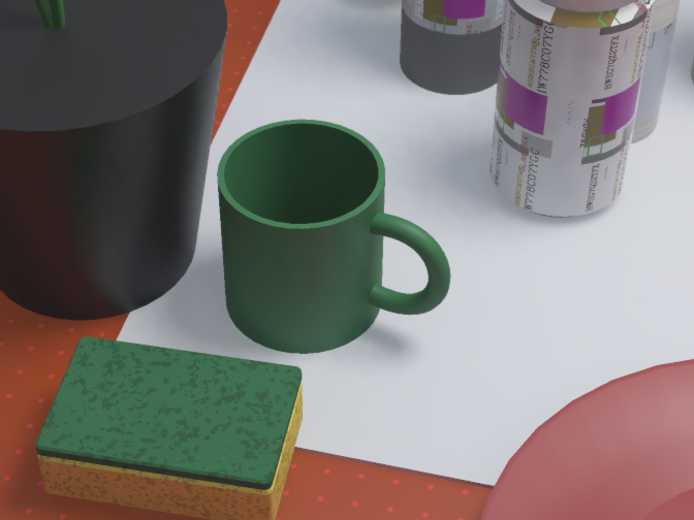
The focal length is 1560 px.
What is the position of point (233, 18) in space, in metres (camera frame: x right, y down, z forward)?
(-0.066, -0.141, 0.907)

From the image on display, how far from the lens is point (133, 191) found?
66.5 centimetres

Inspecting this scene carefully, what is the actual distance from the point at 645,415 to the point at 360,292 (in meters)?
0.14

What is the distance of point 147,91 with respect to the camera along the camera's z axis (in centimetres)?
63.9

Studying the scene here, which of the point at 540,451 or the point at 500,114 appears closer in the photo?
the point at 540,451

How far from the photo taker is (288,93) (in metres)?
0.85

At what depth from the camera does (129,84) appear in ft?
2.11

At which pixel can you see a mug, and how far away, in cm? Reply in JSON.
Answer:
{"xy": [313, 262], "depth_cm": 67.2}

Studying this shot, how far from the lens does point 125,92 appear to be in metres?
0.64

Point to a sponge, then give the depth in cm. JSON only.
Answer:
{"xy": [171, 430], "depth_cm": 63.7}

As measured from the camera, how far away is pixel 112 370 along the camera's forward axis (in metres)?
0.66

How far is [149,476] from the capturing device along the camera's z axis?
2.064 ft

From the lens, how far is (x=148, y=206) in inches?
26.71

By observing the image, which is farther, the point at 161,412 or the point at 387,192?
the point at 387,192

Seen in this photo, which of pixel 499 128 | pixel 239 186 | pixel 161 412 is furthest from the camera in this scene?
pixel 499 128

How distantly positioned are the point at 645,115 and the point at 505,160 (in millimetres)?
93

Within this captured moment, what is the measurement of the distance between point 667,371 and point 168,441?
21.8 cm

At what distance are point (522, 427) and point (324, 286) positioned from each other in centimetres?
10.6

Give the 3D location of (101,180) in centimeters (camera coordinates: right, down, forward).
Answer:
(-10.3, -3.4, 65.0)
